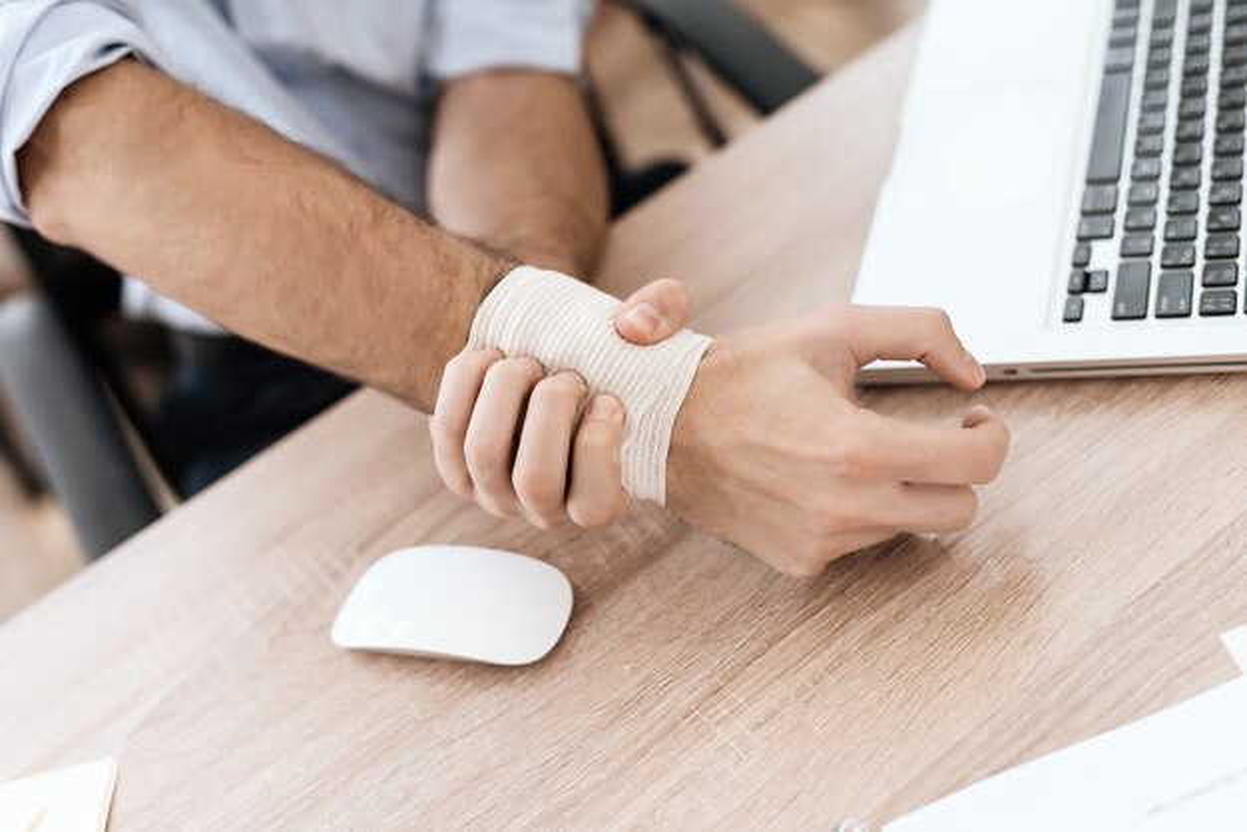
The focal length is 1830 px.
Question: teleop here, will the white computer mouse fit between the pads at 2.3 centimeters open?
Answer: No

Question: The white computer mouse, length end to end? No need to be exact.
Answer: 11 centimeters

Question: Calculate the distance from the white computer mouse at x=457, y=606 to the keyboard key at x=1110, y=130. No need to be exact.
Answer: 41 centimeters

